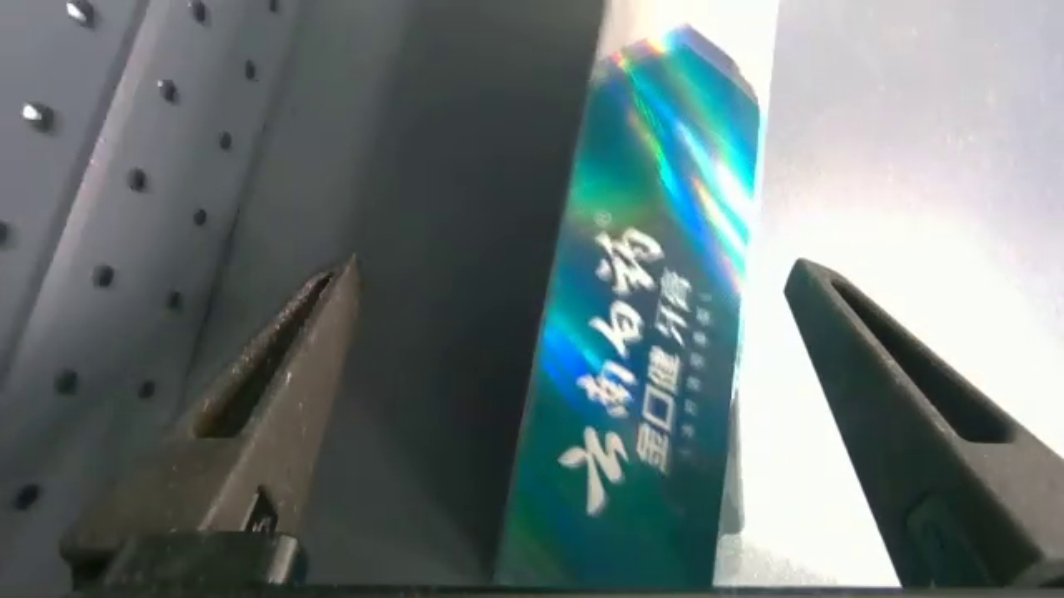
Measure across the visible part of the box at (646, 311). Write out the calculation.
Actual size ≈ 3.7 cm
Endpoints: (548, 300), (741, 323)
Size in pixels = sqrt((741 - 548)^2 + (323 - 300)^2) = 194 px
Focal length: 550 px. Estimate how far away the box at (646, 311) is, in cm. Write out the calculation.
Distance from the camera = focal length * actual size / size in pixels = 550 * 3.7 / 194 = 10.5 cm
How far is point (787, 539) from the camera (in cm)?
13.4
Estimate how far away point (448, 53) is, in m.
0.176
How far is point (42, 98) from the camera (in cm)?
10.7
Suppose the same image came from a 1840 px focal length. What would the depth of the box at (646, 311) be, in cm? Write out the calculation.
Distance from the camera = focal length * actual size / size in pixels = 1840 * 3.7 / 194 = 35.1 cm
